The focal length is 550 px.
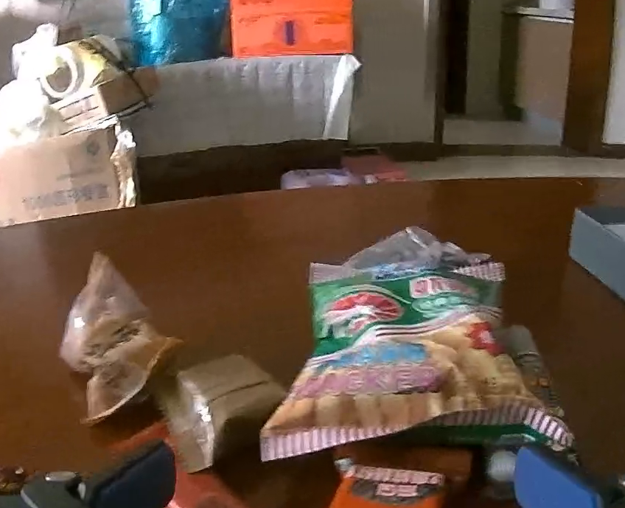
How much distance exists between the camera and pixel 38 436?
0.817ft

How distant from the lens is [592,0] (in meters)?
2.534

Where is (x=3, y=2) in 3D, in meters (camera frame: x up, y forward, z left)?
(1.109, 1.895, 1.320)

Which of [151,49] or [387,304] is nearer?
[387,304]

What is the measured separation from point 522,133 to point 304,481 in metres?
3.390

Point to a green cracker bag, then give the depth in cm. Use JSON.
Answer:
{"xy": [403, 347], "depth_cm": 22.0}

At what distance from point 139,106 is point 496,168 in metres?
1.615

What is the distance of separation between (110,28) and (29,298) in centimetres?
203.9

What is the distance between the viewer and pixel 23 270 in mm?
429

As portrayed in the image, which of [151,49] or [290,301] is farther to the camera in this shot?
[151,49]

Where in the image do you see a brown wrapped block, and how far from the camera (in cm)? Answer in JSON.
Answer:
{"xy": [222, 402], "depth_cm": 23.2}

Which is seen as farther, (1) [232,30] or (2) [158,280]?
(1) [232,30]

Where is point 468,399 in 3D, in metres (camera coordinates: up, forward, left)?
(-0.058, 0.208, -0.062)

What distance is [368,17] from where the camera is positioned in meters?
2.242

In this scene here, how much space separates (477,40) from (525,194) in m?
3.604

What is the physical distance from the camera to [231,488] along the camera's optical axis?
21.7 cm

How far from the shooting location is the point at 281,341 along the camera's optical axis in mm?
326

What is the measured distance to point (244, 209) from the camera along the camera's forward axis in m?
0.533

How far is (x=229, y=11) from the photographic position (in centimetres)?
184.3
